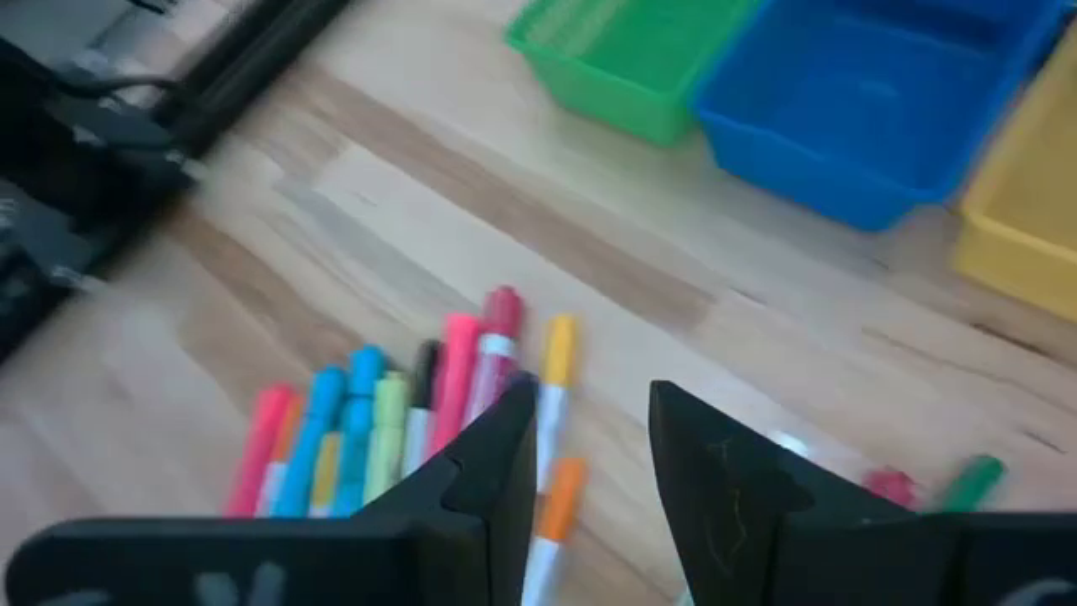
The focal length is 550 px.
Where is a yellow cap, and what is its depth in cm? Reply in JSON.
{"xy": [562, 325], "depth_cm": 27.9}
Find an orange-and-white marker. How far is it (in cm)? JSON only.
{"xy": [569, 472], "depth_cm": 25.2}
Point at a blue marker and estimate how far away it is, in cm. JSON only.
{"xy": [327, 394], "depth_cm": 29.2}
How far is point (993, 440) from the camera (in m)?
0.225
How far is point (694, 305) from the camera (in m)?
0.278
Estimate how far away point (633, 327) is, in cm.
28.1
